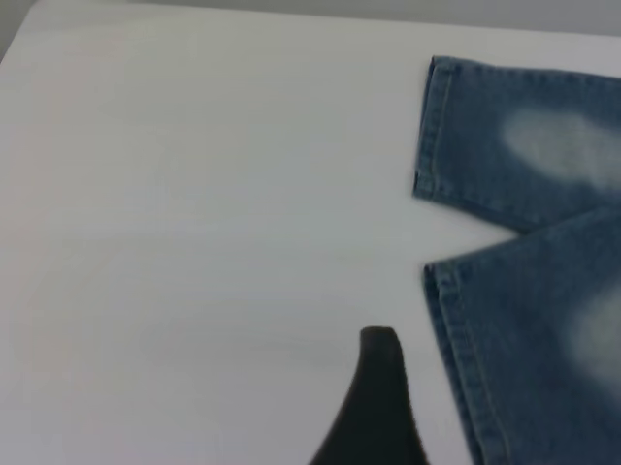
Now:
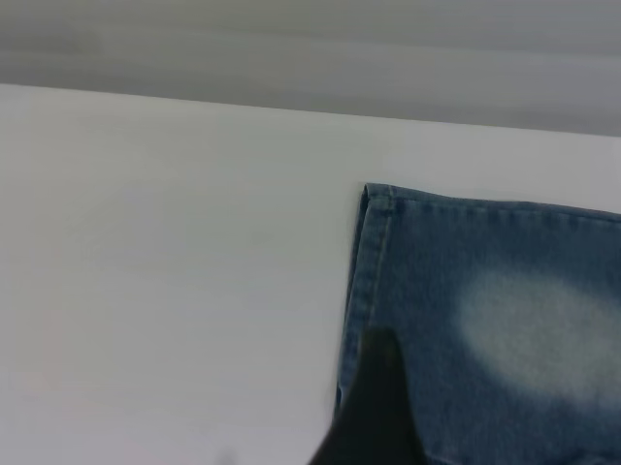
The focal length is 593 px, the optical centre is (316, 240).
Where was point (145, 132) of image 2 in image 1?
[273, 29]
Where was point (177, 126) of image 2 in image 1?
[295, 26]
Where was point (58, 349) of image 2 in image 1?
[229, 142]
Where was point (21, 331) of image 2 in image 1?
[205, 131]
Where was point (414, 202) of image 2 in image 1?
[469, 66]
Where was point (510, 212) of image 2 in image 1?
[542, 74]
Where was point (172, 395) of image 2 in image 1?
[303, 169]
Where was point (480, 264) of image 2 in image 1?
[519, 104]
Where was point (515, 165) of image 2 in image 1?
[547, 49]
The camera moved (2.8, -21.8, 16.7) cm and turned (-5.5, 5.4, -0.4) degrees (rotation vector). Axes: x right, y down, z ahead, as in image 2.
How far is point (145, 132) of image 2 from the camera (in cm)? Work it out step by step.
Same point in image 1: (273, 29)
Lens distortion: small
Corrected for the turn = (273, 29) rotated by (5.5, -5.4, 0.4) degrees = (215, -41)
Shift in y = -41 - 132 = -173 px
Pixels from centre = -41 - 240 = -281 px
Depth = (focal length × move down - pixels from centre × move ahead) / shift = (593 × (-21.8) - (-281) × 16.7) / (-173) = (-12927.4 - (-4692.7)) / (-173) = -8234.7 / (-173) = 47.6 cm
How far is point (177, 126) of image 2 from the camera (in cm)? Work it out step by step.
Same point in image 1: (295, 26)
Lens distortion: small
Corrected for the turn = (295, 26) rotated by (5.5, -5.4, 0.4) degrees = (238, -43)
Shift in y = -43 - 126 = -169 px
Pixels from centre = -43 - 240 = -283 px
Depth = (focal length × move down - pixels from centre × move ahead) / shift = (593 × (-21.8) - (-283) × 16.7) / (-169) = (-12927.4 - (-4726.1)) / (-169) = -8201.3 / (-169) = 48.5 cm
